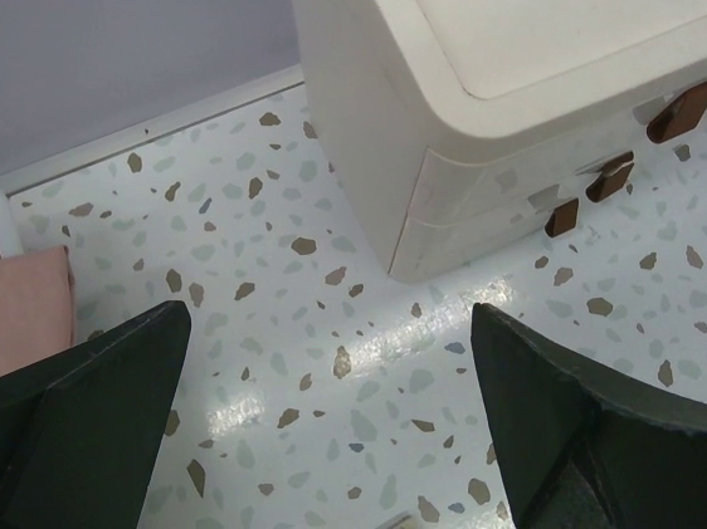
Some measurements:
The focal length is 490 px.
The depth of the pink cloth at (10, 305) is 11.3 in.
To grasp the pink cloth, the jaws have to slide left.
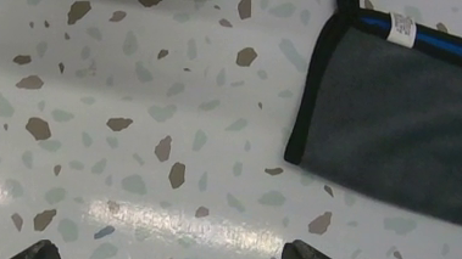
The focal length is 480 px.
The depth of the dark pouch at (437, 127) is 14.9 in.
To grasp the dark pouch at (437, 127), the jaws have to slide right.
